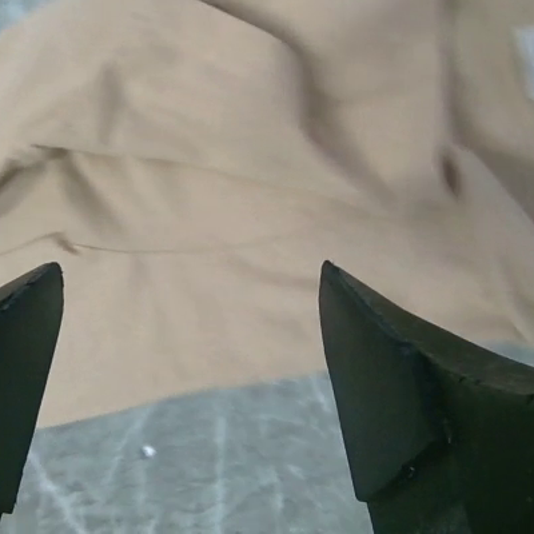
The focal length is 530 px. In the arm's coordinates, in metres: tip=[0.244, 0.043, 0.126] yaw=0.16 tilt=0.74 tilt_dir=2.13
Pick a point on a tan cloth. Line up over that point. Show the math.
Tan cloth: at (281, 90)
Spot straight below the gripper: (279, 202)
Offset right in the image ≈ 0.000 m
Offset up in the image ≈ 0.054 m
Image right, in the arm's axes = (cos(yaw), sin(yaw)) = (cos(0.16), sin(0.16)) = (0.987, 0.159)
Image up, in the arm's axes = (-sin(yaw), cos(yaw)) = (-0.159, 0.987)
Move = offset right · image right + offset up · image up = 0.000 · (0.987, 0.159) + 0.054 · (-0.159, 0.987) = (-0.009, 0.053) m
Target = tip + move = (0.244, 0.043) + (-0.009, 0.053) = (0.235, 0.096) m
Length of the move = √((-0.009)² + 0.053²) = 0.054 m
Lined up before moving (within 0.02 m)? 0.054 ≥ 0.02, so no
